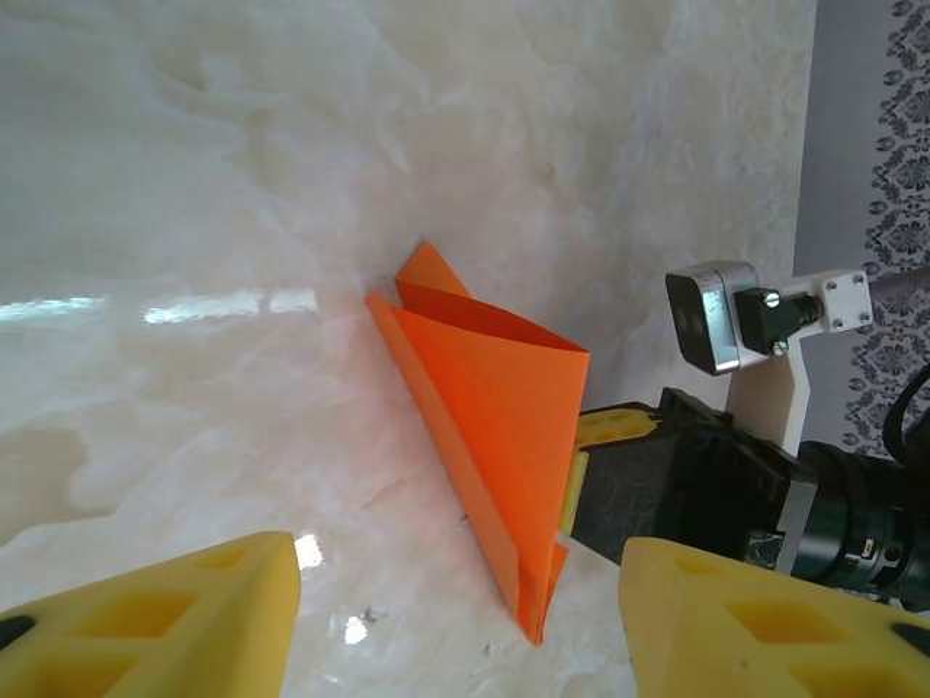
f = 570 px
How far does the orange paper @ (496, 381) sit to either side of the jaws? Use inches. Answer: right: 0.4 inches
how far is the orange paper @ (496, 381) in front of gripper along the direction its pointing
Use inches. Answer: 3.5 inches
